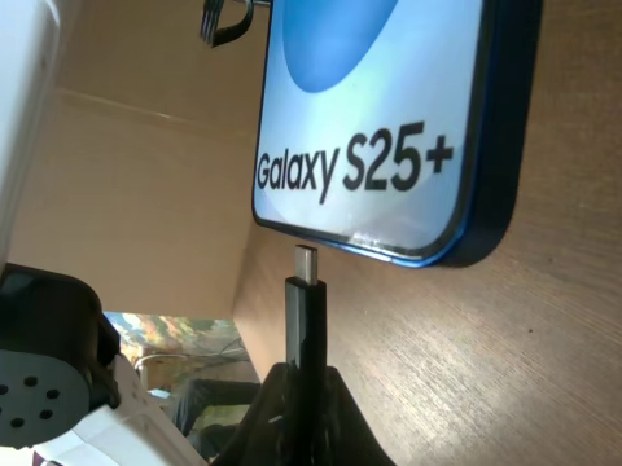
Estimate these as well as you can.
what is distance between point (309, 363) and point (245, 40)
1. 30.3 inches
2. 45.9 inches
1
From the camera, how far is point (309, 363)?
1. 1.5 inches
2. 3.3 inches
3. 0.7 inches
2
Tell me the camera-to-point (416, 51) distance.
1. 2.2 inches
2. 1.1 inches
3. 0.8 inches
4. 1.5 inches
1
